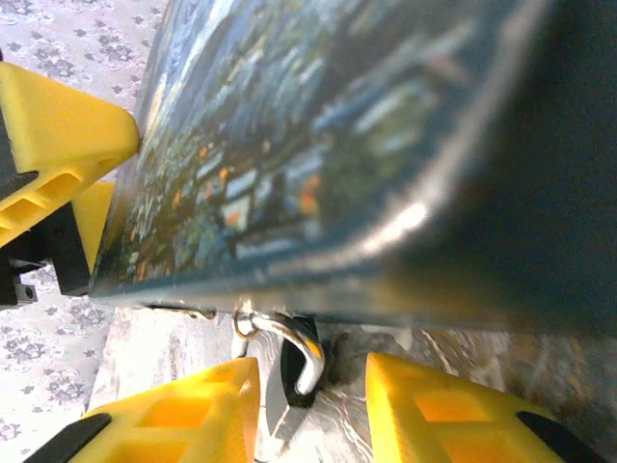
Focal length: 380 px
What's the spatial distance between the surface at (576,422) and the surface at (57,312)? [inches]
25.2 in
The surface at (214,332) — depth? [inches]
8.8 in
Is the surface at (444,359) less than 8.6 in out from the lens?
yes
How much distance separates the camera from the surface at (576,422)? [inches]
2.8 in
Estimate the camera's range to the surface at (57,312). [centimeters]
54.6 cm
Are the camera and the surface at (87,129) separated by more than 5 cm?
yes
